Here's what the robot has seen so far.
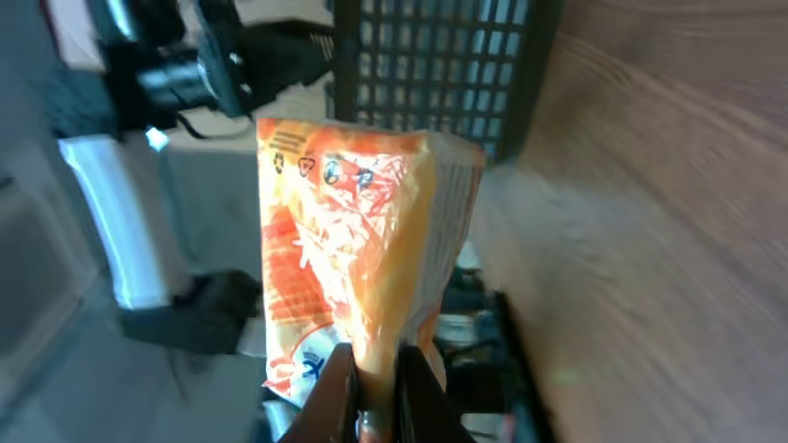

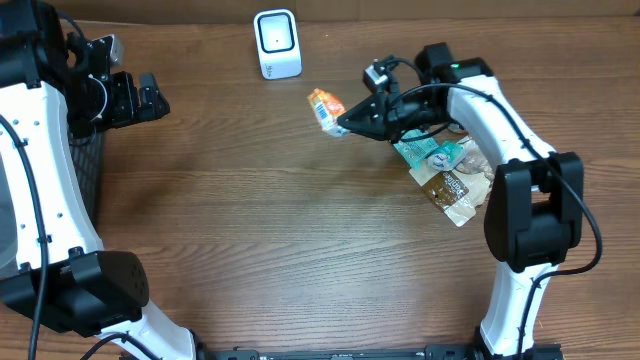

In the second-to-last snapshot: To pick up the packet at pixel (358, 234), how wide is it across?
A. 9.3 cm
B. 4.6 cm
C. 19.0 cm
B
